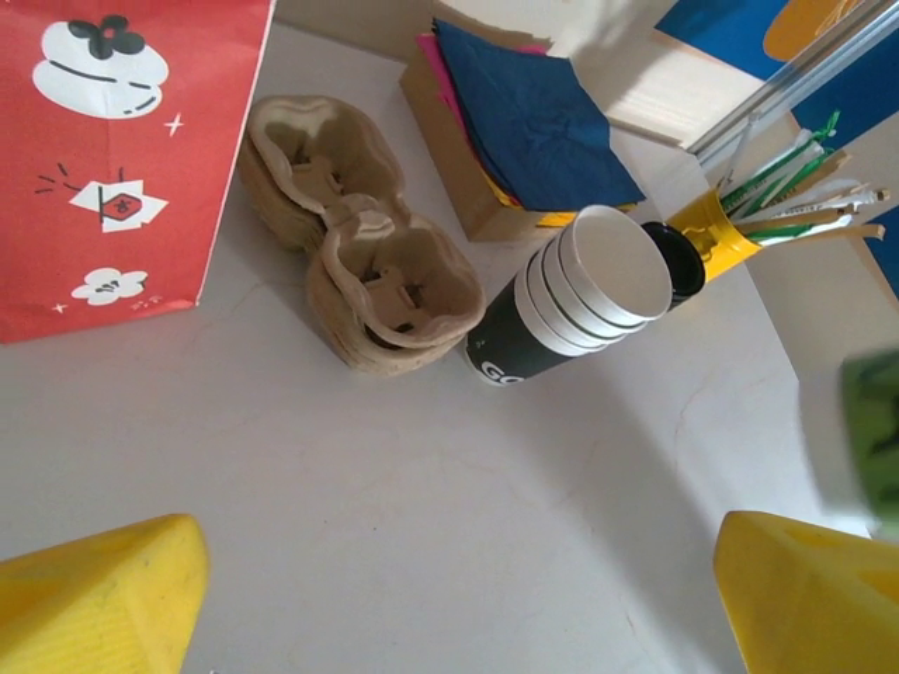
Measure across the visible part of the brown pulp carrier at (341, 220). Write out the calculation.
Physical size ~ 21.6 cm
Opposite edges: (260, 100), (436, 359)
Size in the image = sqrt((436 - 260)**2 + (359 - 100)**2) = 313 px
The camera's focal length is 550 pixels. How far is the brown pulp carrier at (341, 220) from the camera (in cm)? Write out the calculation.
Depth = focal length * physical size / size in the image = 550 * 21.6 / 313 = 38.0 cm
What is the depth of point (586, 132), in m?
0.602
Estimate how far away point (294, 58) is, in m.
0.525
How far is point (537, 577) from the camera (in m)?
0.416
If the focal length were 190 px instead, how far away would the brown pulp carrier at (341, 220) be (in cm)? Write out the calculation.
Depth = focal length * physical size / size in the image = 190 * 21.6 / 313 = 13.1 cm
